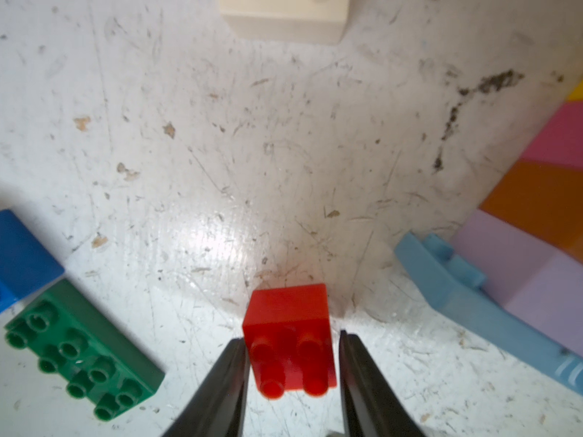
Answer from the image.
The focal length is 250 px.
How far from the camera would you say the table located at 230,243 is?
10.0 centimeters.
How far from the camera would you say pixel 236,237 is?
9.9 centimeters.
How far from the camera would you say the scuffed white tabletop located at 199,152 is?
8.9 centimeters.
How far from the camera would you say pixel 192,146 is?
8.8 centimeters.
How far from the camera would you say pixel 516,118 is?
8.3 centimeters.
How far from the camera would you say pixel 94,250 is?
10.3 centimeters.
